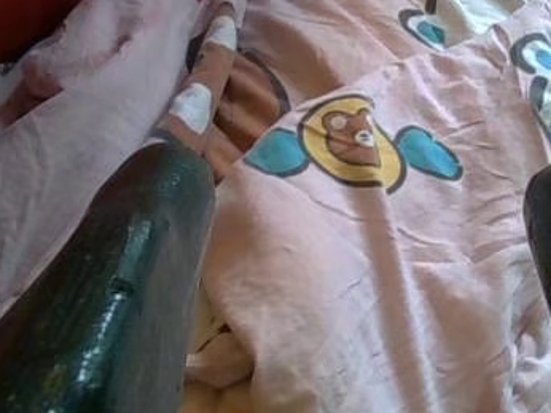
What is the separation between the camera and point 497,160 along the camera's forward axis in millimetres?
410

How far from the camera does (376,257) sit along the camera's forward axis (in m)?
0.355

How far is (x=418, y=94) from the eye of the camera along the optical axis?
0.446 m

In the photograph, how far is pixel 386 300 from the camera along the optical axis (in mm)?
345

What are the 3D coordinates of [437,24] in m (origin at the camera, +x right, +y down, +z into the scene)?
(0.148, -0.167, 0.571)

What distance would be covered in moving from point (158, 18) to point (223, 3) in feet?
0.253

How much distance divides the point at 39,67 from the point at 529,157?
1.083 ft

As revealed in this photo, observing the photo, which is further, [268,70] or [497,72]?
[268,70]

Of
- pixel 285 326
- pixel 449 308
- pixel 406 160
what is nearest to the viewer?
pixel 285 326

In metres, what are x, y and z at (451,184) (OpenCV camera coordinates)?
(0.111, -0.014, 0.402)

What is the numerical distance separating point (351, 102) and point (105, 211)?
0.342 metres

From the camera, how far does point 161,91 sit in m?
0.444

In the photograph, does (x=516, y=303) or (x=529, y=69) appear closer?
(x=516, y=303)

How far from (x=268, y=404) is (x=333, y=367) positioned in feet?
0.113

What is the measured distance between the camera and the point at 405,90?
447 millimetres

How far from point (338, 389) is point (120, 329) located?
249 mm

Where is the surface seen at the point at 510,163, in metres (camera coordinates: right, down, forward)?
(0.152, -0.028, 0.407)

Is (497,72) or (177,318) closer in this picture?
(177,318)

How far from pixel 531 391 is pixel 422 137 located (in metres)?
0.169

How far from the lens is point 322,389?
29.4cm

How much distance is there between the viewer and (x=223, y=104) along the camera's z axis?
0.495 m

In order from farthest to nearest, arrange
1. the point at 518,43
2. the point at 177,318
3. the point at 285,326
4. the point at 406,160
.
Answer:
the point at 518,43, the point at 406,160, the point at 285,326, the point at 177,318

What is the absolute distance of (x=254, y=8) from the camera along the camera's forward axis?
560 millimetres
